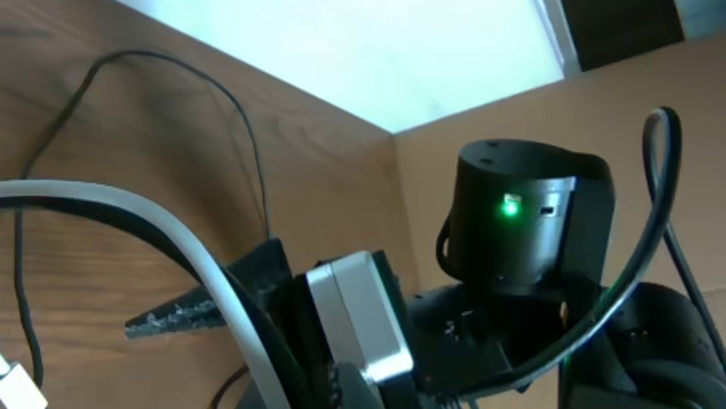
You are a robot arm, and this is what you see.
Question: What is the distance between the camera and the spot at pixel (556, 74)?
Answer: approx. 982 millimetres

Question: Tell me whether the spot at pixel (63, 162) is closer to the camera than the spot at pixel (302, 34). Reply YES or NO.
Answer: YES

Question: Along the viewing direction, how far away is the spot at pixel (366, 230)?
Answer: approx. 938 millimetres

